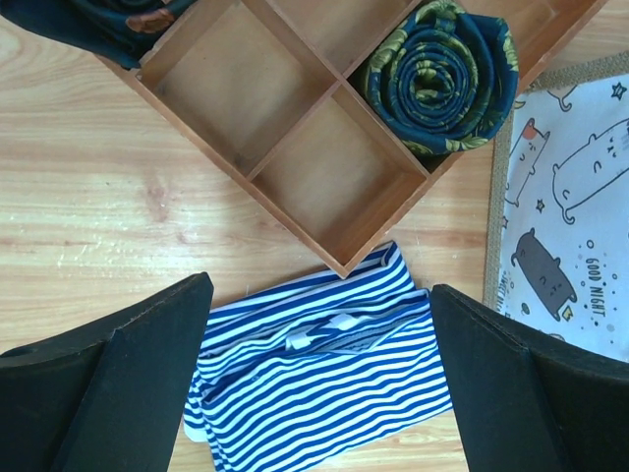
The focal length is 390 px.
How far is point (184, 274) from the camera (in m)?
0.284
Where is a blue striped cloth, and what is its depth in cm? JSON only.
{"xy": [324, 383], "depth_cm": 30.5}
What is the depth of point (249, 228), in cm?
28.5
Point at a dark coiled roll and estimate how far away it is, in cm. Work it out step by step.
Pixel: (437, 79)
Edge pixels: (399, 24), (499, 129)
Size in pixels = √((499 - 399)² + (129 - 24)²) = 145 px
Real size ≈ 8.5 cm
Depth = focal length · real size / size in pixels = 390 · 8.5 / 145 = 22.9 cm
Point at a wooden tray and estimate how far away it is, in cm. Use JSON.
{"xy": [341, 84], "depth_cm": 22.9}
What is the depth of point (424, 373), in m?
0.315
